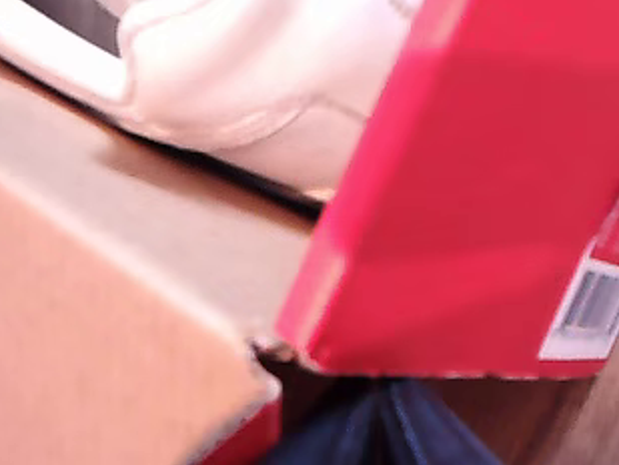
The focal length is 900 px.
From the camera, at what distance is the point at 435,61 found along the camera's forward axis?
9.1 centimetres

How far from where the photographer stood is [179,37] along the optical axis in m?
0.15

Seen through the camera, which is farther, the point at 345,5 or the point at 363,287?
the point at 345,5

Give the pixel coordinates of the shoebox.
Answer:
(531, 97)

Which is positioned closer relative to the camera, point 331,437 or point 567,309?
point 331,437

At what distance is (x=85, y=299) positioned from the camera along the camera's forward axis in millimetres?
122

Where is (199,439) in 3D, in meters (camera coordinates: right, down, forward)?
(-0.013, 0.024, 0.108)

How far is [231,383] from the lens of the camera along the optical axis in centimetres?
10.5

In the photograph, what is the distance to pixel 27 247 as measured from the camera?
0.13 m

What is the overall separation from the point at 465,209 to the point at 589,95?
2.7cm

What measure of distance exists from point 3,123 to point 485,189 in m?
0.09

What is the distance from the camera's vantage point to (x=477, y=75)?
9.8cm

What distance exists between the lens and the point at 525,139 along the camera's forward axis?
0.11 metres

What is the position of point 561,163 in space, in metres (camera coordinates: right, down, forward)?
(0.034, -0.009, 0.122)

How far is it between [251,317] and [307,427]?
1.5 cm

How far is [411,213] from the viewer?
0.330 feet
